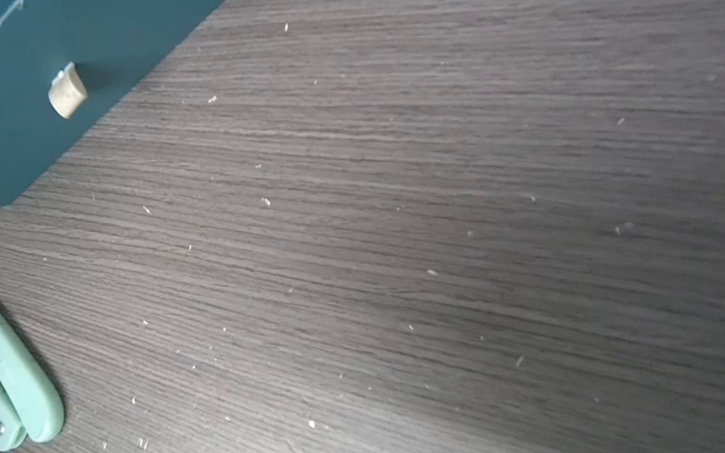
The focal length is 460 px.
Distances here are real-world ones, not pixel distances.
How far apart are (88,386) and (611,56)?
0.241 meters

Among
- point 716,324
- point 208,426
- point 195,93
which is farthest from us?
point 195,93

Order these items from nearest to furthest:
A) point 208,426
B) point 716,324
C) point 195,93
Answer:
1. point 716,324
2. point 208,426
3. point 195,93

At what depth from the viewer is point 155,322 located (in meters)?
0.191

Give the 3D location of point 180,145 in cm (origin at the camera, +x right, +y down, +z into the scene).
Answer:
(-8.5, -3.6, 20.0)

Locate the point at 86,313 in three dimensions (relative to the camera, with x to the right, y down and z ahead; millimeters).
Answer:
(-137, 41, 200)

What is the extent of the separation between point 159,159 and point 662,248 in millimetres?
188

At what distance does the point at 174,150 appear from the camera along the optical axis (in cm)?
20.1

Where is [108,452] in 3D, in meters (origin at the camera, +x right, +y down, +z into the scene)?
(-0.117, 0.099, 0.188)

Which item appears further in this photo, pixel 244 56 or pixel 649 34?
pixel 244 56

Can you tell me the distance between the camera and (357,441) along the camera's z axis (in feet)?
0.549

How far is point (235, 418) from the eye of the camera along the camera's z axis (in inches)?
6.99

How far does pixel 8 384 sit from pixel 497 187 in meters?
0.240

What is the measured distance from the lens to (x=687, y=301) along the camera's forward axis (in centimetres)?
15.6

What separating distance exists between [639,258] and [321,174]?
103mm

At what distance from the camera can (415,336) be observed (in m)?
0.169

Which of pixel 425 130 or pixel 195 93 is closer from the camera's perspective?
pixel 425 130

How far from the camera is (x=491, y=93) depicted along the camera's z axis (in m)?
0.175

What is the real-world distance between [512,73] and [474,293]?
0.071 m

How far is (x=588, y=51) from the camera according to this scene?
6.73 inches

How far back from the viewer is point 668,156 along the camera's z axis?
0.163m

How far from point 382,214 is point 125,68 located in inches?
5.33
